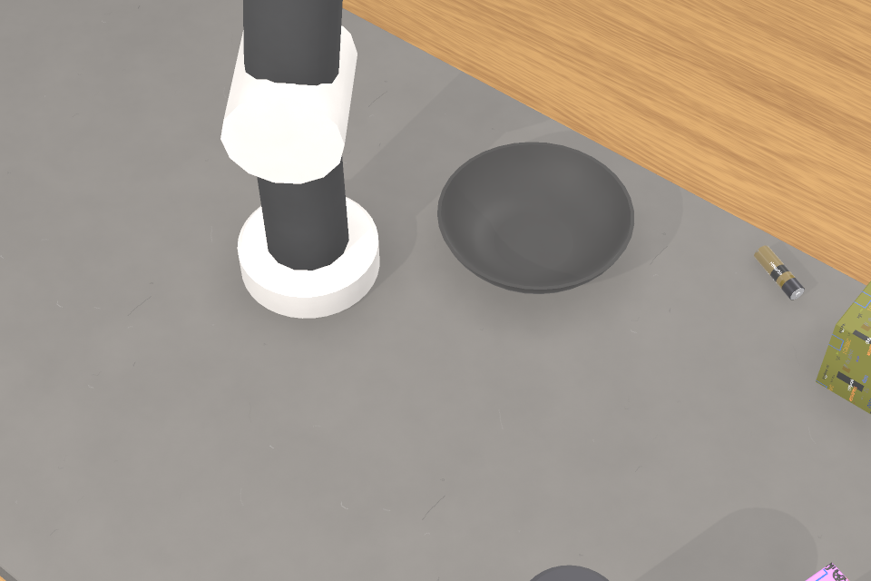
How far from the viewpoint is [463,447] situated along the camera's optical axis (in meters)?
1.062

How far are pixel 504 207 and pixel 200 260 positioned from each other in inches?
10.13

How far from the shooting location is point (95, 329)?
1133mm

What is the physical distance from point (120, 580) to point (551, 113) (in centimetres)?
145.6

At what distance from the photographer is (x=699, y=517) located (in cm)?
102.4

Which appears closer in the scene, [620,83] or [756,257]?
[756,257]

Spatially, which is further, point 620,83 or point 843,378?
point 620,83

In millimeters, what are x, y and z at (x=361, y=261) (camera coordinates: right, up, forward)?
(-58, 23, 1129)

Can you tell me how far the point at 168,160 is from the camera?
4.092 ft

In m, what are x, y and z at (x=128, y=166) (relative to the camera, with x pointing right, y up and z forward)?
(-0.267, 0.108, 1.243)

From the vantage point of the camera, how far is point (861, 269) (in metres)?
2.100

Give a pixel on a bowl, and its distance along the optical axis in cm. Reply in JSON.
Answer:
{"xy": [535, 217], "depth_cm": 119.8}

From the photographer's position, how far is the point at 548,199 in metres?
1.207

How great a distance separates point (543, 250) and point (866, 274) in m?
1.067

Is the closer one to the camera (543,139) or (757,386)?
(757,386)

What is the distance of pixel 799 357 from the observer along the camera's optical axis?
3.647ft

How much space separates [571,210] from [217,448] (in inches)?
14.15

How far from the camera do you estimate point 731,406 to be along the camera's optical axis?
42.66 inches
